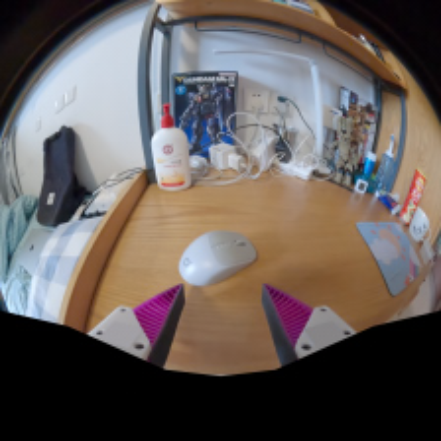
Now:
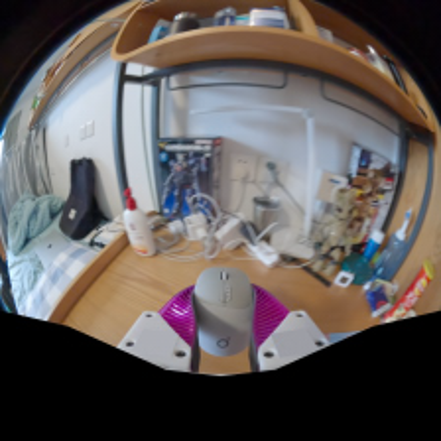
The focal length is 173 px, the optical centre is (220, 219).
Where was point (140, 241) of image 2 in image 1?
[176, 167]
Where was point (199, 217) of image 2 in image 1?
[225, 145]
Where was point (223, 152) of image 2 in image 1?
[238, 87]
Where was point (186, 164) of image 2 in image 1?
[207, 94]
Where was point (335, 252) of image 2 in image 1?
[349, 165]
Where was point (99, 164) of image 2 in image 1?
[80, 130]
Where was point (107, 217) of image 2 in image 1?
[89, 191]
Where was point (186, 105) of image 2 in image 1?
[196, 49]
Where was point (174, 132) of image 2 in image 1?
[183, 73]
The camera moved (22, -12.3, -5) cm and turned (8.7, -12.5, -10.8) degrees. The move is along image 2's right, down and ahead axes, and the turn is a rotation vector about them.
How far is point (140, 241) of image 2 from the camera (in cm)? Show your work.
In image 1: (176, 167)
Lens distortion: too large to triangulate
Depth by eye ≈ 43.4 cm
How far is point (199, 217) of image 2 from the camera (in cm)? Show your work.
In image 1: (225, 145)
Lens distortion: too large to triangulate
Depth by eye ≈ 54.2 cm
